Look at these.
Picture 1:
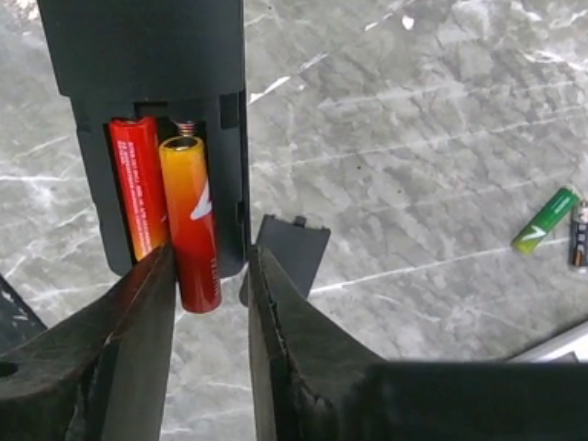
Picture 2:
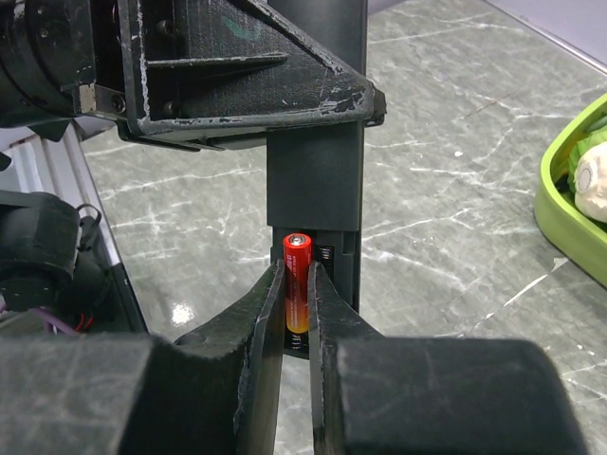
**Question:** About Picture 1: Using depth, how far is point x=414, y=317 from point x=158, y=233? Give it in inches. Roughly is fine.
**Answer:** 10 inches

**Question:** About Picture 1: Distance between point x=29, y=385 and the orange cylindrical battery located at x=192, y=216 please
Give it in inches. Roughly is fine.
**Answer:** 3 inches

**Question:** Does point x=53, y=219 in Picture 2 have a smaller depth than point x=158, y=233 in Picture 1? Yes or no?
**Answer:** no

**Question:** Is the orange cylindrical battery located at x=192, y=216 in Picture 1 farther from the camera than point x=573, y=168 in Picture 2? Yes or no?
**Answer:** no

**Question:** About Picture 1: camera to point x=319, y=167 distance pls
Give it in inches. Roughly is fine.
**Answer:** 13 inches

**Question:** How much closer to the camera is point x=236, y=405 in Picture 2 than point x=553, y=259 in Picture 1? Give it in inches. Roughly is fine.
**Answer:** 12 inches

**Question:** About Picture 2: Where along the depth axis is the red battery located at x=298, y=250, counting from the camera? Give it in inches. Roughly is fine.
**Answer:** 5 inches

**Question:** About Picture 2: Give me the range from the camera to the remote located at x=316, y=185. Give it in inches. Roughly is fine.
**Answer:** 6 inches

